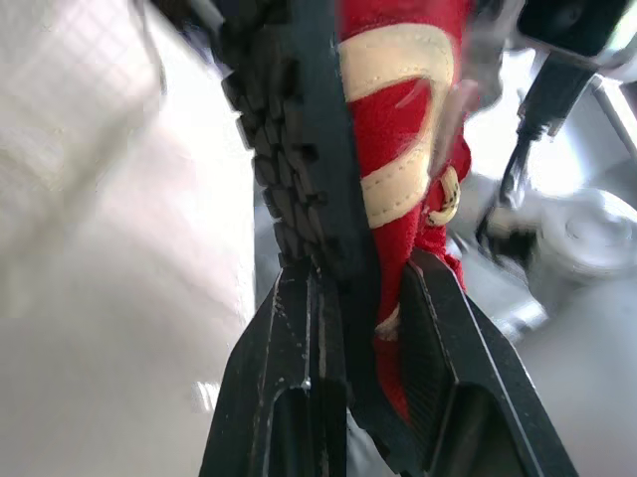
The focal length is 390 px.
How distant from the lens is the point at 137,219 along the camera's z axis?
0.312 metres

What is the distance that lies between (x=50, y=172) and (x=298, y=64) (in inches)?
10.46

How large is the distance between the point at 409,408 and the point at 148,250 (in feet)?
0.896

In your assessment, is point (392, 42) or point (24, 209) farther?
point (24, 209)

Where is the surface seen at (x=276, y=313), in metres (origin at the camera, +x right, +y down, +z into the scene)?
(-0.008, 0.013, 0.067)

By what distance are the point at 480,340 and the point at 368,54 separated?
0.053 metres

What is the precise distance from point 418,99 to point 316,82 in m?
0.019

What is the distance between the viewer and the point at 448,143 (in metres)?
0.086

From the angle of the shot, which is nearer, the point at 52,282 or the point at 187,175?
the point at 52,282

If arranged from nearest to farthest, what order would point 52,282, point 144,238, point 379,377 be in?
point 379,377
point 52,282
point 144,238

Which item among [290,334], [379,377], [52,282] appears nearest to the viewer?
[290,334]

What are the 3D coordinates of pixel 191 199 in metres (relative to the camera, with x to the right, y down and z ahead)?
(-0.131, -0.036, 0.394)

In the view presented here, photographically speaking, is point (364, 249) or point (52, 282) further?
point (52, 282)

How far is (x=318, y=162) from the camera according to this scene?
0.240 ft

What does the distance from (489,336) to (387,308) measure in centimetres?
2.2

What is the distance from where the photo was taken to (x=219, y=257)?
375mm

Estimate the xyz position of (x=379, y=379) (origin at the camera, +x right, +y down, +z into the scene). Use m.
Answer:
(0.013, 0.032, 0.088)

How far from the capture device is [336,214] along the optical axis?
75mm

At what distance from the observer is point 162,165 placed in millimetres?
386

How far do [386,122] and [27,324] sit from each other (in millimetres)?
214

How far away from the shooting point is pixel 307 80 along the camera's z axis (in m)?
0.069

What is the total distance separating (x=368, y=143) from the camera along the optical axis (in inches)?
2.87

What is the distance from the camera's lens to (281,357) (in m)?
0.061
